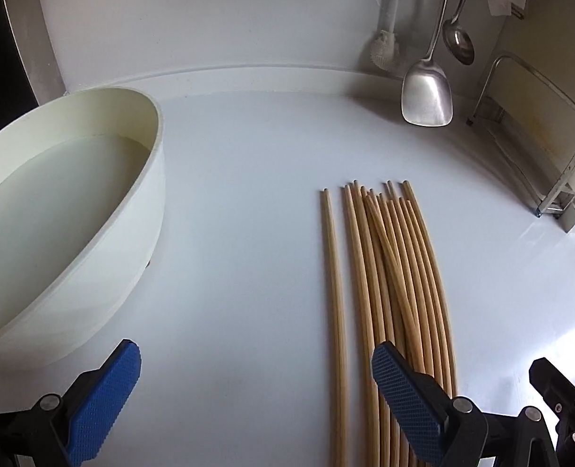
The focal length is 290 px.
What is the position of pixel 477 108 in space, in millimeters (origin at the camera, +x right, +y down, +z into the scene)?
(330, -222, 389)

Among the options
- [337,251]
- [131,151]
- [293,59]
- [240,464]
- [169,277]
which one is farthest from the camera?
[293,59]

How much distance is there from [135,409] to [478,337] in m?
0.253

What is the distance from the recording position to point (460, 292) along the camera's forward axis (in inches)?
8.22

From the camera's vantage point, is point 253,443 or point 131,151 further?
point 131,151

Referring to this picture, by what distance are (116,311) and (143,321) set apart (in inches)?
0.94

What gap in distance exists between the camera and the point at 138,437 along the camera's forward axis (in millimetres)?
123

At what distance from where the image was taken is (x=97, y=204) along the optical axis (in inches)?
7.82

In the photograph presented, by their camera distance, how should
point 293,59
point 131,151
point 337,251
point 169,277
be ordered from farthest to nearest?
point 293,59
point 131,151
point 337,251
point 169,277

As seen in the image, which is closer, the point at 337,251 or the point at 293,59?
the point at 337,251

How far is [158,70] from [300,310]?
1.223 ft

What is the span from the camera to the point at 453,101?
0.408 meters

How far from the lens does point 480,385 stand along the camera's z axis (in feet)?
0.526

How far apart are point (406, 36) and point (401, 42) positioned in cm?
1.4

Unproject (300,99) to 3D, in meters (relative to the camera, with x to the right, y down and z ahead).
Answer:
(0.022, -0.186, 0.374)

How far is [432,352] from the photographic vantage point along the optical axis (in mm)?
173

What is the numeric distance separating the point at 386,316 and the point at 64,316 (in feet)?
0.643

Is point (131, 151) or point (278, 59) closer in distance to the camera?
point (131, 151)

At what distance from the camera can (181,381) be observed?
14.9 centimetres

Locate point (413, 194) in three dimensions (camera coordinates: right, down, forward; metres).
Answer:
(0.125, -0.040, 0.267)

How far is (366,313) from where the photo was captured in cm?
18.6

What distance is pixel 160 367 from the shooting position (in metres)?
0.153

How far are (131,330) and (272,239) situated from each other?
0.122 meters
